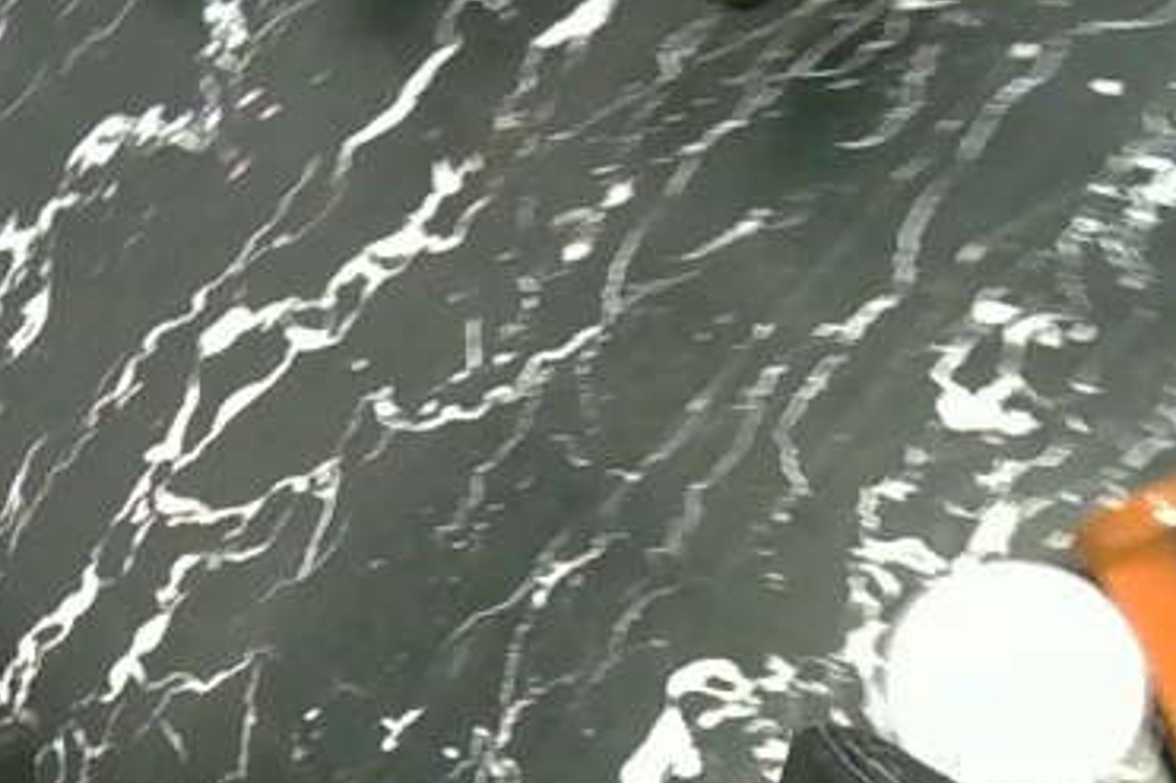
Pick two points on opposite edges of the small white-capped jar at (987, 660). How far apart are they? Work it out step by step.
Real size ≈ 5.9 cm
Endpoints: (905, 611), (1130, 747)
Size in pixels = sqrt((1130 - 905)^2 + (747 - 611)^2) = 263 px
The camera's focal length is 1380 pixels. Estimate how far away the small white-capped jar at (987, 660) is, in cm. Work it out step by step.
Distance from the camera = focal length * real size / size in pixels = 1380 * 5.9 / 263 = 31.0 cm
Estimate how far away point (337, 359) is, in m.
0.471
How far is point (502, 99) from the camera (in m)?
0.469
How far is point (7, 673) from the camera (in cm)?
49.5
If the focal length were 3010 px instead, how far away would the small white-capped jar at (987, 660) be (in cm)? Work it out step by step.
Distance from the camera = focal length * real size / size in pixels = 3010 * 5.9 / 263 = 67.5 cm
